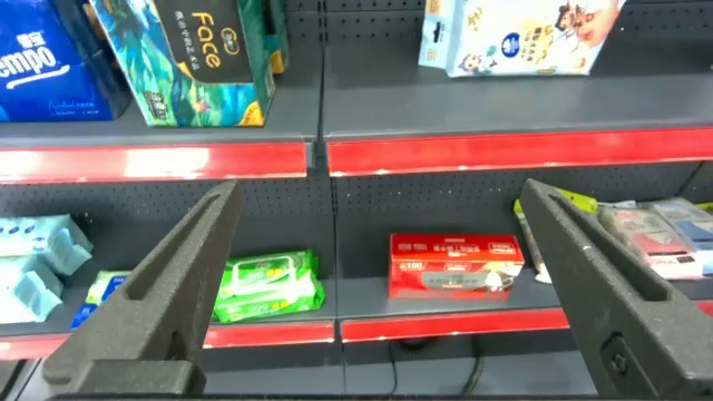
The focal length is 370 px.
range the red box @ (456, 265) to the green wipes pack @ (273, 286) (cm): 33.9
camera depth of the green wipes pack @ (273, 286) (cm): 68.4
less depth (the spot at pixel (530, 252) vs the red box @ (456, 265)): red box @ (456, 265)
farther item, the spot at pixel (318, 368) vs the spot at pixel (634, 71): spot at pixel (318, 368)
